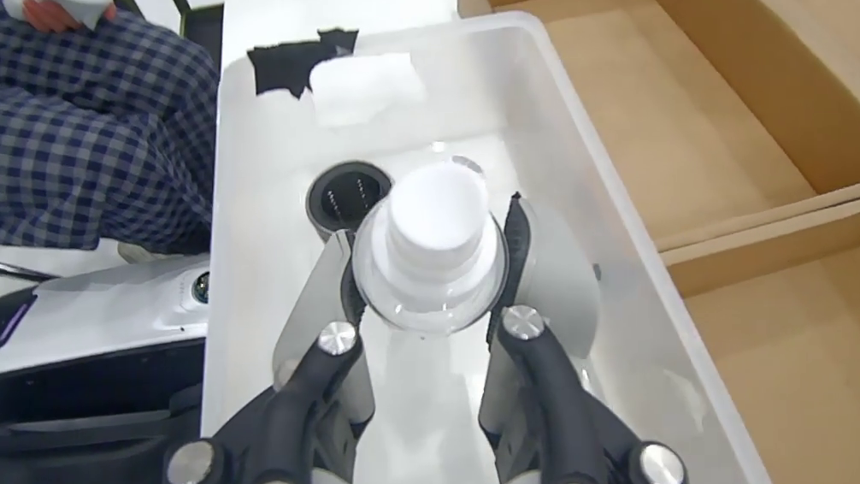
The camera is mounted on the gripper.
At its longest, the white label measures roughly 6.9 centimetres.
